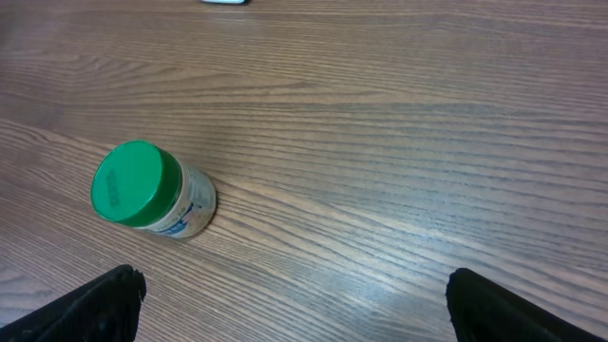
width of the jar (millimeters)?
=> 62 mm
